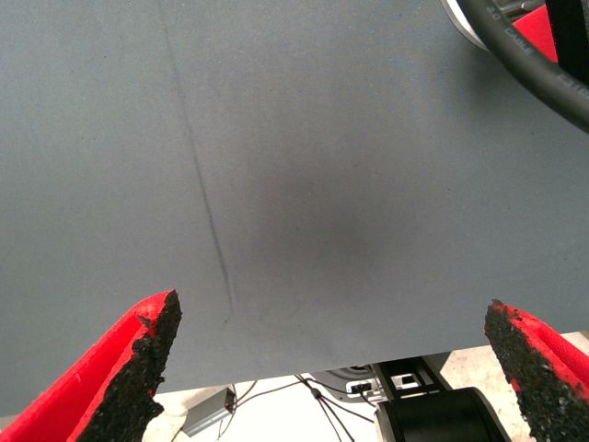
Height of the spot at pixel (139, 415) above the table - 19.5 centimeters
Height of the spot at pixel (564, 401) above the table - 20.3 centimeters
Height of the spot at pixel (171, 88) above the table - 0.0 centimeters
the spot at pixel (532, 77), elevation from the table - 14.2 centimeters
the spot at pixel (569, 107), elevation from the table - 15.0 centimeters
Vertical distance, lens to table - 25.3 centimeters
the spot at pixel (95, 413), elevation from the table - 20.4 centimeters
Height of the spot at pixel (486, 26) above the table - 13.3 centimeters
